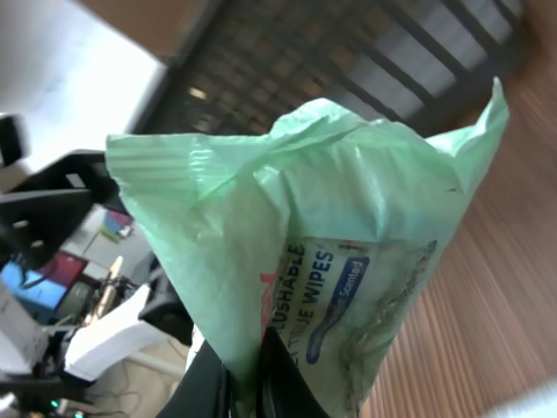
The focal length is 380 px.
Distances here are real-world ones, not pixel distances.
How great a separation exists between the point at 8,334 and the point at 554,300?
57.8 centimetres

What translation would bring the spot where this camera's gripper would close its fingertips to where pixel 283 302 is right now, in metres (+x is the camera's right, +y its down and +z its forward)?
(0.010, -0.010, 0.006)

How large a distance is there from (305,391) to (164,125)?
400 mm

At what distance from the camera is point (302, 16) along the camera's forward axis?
0.332 metres

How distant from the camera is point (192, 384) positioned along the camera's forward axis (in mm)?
63

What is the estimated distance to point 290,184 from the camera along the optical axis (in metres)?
0.088

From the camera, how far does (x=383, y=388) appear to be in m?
0.325

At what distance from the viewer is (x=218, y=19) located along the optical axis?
1.071 ft

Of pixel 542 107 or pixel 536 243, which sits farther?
pixel 542 107

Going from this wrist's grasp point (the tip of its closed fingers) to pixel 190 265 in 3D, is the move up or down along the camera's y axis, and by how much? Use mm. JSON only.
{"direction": "up", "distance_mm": 23}

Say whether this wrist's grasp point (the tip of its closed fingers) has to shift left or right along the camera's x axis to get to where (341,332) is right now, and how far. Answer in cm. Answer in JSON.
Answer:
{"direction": "right", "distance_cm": 2.7}

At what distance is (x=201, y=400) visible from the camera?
0.196 feet

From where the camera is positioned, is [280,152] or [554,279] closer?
[280,152]

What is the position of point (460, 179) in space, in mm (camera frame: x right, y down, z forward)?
(46, -8, 101)

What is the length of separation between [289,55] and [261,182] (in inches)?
12.15

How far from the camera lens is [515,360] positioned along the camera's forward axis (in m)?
0.257

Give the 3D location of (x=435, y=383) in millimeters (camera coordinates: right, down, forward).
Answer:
(117, 131, 293)

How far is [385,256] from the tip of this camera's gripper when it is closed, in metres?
0.043

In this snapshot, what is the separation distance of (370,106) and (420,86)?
0.169 ft

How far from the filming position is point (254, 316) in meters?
0.080

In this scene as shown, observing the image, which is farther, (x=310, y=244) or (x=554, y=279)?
(x=554, y=279)

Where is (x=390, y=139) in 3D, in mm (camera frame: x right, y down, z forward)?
(27, -17, 95)

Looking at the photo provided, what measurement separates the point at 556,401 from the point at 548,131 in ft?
0.640

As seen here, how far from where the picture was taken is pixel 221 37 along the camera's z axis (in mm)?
340

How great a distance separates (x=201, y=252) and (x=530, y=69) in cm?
38.8

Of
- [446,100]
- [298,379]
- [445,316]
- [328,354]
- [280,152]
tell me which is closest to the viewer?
[298,379]

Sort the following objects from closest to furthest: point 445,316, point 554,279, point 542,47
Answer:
point 554,279, point 445,316, point 542,47
